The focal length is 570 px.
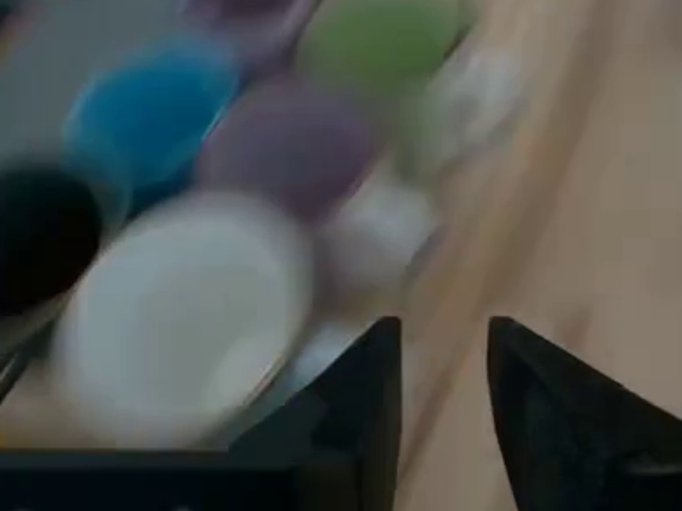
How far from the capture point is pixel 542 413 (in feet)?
0.245

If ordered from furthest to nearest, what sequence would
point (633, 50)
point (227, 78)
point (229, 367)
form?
1. point (633, 50)
2. point (227, 78)
3. point (229, 367)

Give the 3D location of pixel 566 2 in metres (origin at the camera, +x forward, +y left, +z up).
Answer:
(0.459, -0.190, 0.213)

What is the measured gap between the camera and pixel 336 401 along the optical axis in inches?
2.84

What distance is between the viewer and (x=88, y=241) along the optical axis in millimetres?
266

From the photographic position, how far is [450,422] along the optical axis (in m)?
0.328

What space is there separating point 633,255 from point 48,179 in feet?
1.088

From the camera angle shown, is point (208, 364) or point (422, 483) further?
point (422, 483)

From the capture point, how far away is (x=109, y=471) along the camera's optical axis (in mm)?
37

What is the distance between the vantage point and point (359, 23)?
0.285 metres

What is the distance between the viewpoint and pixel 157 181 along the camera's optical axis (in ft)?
0.854

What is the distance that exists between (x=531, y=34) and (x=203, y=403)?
0.400m

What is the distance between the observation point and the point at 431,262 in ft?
1.238

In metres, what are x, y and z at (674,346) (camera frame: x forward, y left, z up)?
(0.318, -0.197, -0.054)

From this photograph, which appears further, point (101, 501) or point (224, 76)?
point (224, 76)

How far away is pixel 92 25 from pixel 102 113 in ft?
5.563

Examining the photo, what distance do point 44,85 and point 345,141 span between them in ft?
5.593

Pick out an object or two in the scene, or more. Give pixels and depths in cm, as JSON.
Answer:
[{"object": "white mug", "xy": [187, 315], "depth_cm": 20.8}]
